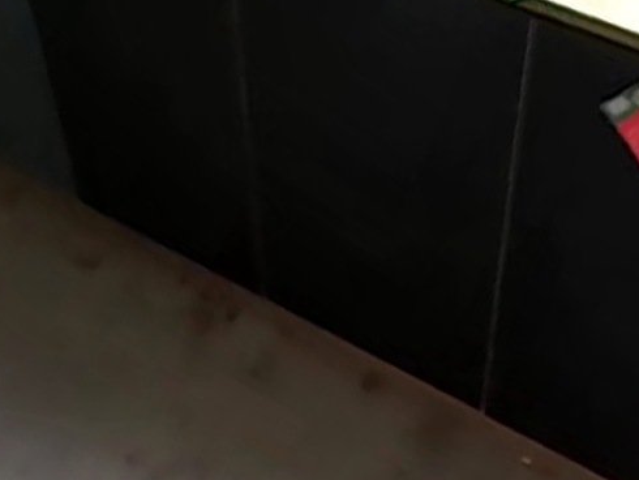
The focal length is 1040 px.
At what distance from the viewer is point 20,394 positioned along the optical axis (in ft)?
5.19

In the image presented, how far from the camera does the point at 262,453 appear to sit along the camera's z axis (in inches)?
58.64

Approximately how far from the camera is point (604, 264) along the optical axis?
1258 millimetres

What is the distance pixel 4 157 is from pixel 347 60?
81.2cm

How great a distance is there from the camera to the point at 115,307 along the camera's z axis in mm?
1634

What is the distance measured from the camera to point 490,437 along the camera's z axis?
143.1 centimetres

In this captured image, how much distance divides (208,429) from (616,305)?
23.68 inches

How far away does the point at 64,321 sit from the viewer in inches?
64.48

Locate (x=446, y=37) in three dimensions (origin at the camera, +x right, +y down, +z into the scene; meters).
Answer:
(0.140, -0.218, 1.155)

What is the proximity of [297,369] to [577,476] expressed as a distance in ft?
1.61

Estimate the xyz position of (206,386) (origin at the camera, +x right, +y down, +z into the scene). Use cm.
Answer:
(-16.1, 21.2, 151.6)

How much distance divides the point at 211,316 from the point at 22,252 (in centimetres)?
32.2

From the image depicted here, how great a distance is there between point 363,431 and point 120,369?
1.213 ft

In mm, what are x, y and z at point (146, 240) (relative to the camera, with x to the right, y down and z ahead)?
(-277, 5, 1762)

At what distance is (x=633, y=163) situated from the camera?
1.06m

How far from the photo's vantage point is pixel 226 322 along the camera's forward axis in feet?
5.57

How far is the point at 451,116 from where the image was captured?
1258mm
